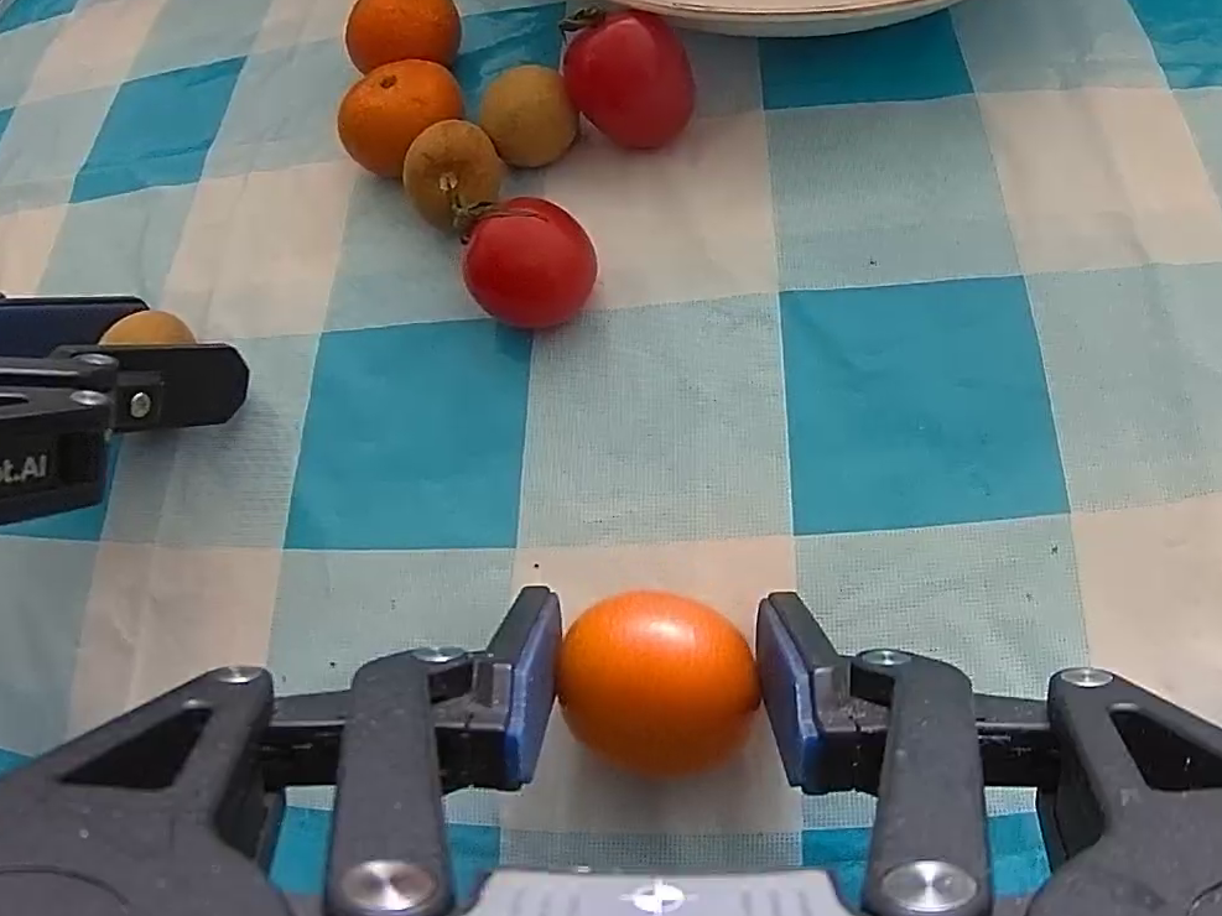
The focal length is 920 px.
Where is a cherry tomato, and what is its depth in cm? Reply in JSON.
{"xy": [526, 261], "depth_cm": 19.3}
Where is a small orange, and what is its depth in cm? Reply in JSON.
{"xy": [658, 681], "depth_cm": 12.4}
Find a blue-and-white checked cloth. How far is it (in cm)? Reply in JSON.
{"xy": [1126, 306], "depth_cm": 18.5}
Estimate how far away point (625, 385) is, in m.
0.199
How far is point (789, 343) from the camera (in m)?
0.197
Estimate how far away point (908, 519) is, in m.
0.174
